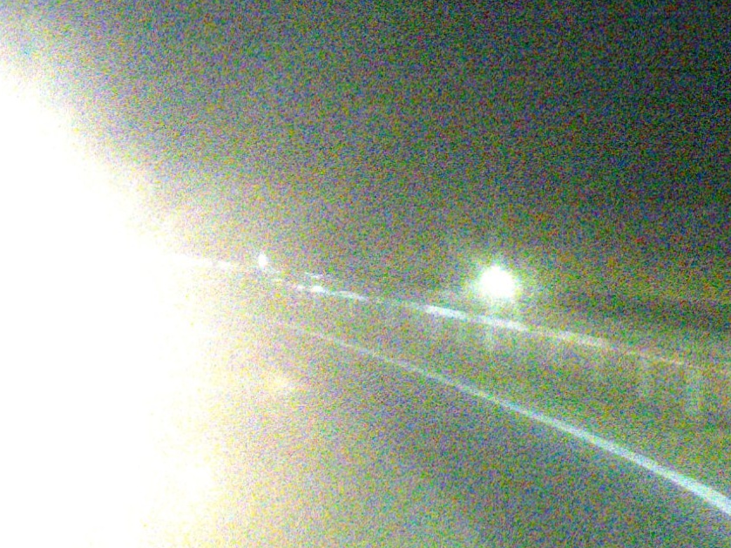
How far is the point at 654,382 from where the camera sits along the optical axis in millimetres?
28400

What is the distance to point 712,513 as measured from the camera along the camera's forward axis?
17496 millimetres

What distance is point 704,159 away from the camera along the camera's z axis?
3868cm

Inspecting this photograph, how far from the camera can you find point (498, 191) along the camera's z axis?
51711 mm

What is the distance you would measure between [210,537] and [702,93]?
2410 cm

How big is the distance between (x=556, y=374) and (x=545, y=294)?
10.2m

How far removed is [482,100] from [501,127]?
12.7 ft

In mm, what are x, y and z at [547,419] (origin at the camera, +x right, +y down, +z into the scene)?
(1536, 1222, 25177)

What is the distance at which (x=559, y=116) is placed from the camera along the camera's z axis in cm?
4968

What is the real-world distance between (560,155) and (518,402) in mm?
23194

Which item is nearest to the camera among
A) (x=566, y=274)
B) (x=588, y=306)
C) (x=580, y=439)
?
(x=580, y=439)

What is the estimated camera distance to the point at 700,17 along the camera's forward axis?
42367mm

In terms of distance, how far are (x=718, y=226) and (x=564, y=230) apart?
841 centimetres

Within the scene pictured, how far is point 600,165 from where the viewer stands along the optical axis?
4552 centimetres

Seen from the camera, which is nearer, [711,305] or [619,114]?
[711,305]

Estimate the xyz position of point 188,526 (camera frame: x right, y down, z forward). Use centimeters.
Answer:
(-94, 134, 1594)

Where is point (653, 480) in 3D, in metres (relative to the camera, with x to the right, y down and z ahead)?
(1.89, 1.35, 19.64)

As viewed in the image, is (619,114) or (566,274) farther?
(619,114)

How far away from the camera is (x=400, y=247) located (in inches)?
2108

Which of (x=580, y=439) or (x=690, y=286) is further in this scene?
(x=690, y=286)

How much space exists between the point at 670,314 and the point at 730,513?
15173mm

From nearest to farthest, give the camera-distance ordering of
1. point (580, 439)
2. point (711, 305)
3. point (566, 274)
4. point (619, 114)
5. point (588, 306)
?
point (580, 439), point (711, 305), point (588, 306), point (566, 274), point (619, 114)

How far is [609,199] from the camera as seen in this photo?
41961 mm
